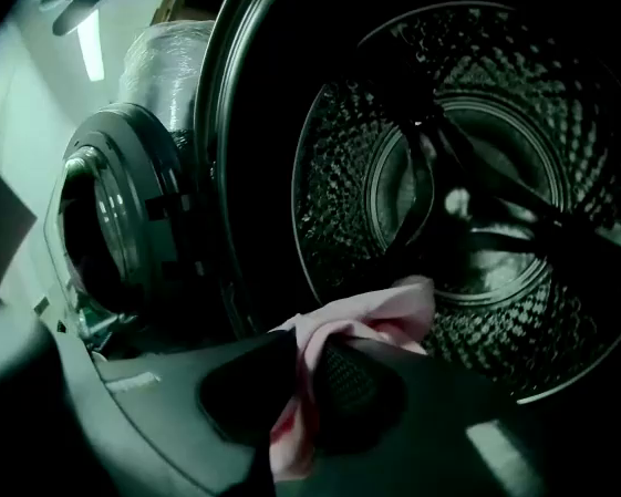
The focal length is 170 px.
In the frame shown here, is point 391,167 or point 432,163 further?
point 391,167

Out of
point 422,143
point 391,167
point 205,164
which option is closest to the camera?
point 205,164

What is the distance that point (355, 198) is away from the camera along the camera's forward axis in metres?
0.46

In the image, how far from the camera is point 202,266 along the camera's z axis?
0.19 metres

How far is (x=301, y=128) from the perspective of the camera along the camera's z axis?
16.1cm

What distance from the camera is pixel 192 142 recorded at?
0.16 metres

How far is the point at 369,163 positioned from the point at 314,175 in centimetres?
20.7

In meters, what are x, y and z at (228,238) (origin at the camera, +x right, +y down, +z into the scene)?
(-0.084, -0.010, 0.161)

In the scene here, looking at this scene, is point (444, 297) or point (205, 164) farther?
point (444, 297)

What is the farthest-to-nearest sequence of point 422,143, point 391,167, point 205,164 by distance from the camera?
point 391,167 → point 422,143 → point 205,164

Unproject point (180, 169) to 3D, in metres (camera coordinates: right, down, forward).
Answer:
(-0.157, -0.095, 0.162)

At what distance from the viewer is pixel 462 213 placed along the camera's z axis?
0.33 metres

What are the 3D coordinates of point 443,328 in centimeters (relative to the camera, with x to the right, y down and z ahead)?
(30.4, 18.3, 30.1)

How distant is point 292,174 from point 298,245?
91 millimetres

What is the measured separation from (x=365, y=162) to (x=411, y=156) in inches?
4.87

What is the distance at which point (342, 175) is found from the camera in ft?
1.29

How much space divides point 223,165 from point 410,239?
1.535 ft

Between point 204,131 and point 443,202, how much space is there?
51.3 centimetres

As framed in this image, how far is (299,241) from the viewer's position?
0.736 feet

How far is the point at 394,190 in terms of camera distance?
0.44m

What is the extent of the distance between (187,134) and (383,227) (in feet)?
1.70

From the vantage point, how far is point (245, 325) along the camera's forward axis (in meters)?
0.22
